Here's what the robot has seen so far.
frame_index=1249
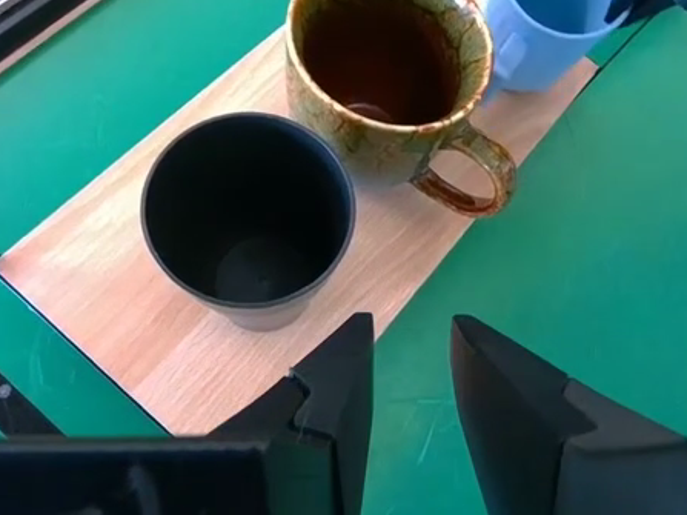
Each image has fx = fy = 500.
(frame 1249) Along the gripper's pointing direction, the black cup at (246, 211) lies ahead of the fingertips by 16.6 centimeters.
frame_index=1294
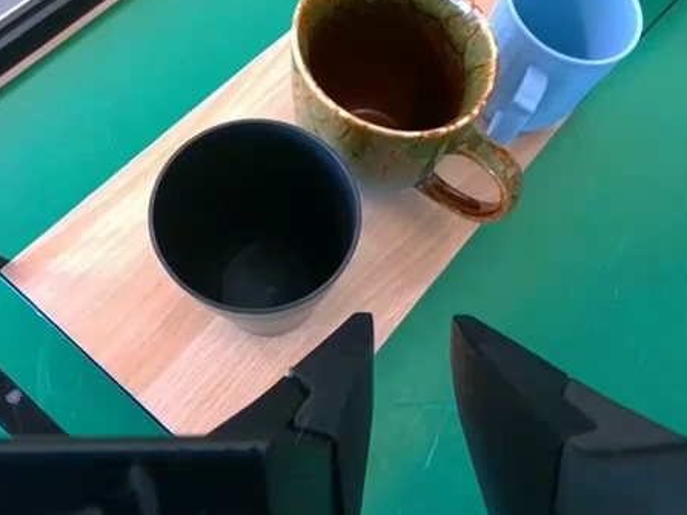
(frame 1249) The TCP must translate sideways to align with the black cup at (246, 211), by 7.7 centimeters left.
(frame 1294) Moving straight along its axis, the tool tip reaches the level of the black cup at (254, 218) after 16.9 centimeters.
